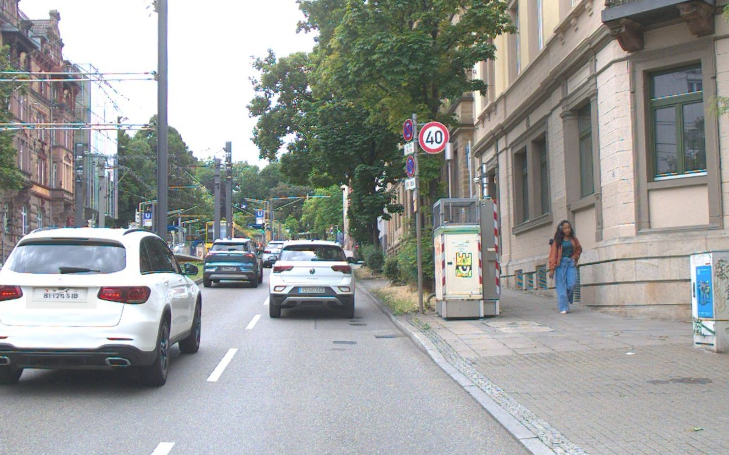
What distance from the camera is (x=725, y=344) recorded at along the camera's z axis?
36.0 ft

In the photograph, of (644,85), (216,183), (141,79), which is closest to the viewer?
(644,85)

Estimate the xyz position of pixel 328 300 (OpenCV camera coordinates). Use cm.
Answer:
(-70, 136, 1728)

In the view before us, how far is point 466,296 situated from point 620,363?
521 centimetres

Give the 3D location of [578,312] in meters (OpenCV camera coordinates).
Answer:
(4.00, 1.52, 16.79)

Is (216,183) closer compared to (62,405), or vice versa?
(62,405)

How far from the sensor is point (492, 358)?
1158 centimetres

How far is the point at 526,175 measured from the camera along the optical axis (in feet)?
78.1

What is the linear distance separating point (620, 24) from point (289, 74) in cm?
2386

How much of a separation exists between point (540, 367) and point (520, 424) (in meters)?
3.45

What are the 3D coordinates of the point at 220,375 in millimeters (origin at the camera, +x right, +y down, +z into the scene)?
(-1705, 1678, 10448)

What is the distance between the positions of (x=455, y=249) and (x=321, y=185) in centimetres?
2898

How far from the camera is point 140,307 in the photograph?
27.5ft

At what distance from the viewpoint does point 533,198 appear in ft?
72.8

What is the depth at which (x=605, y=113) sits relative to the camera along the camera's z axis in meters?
16.6

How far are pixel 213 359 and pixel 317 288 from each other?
5485 mm

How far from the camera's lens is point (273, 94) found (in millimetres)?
38958

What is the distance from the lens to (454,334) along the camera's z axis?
14037mm

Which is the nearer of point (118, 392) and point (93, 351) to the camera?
point (93, 351)

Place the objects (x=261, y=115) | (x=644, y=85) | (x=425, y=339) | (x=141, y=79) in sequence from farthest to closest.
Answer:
1. (x=261, y=115)
2. (x=141, y=79)
3. (x=644, y=85)
4. (x=425, y=339)

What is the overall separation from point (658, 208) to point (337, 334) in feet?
19.4

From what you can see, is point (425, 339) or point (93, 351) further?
point (425, 339)

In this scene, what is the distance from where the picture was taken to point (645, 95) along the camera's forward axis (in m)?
15.6
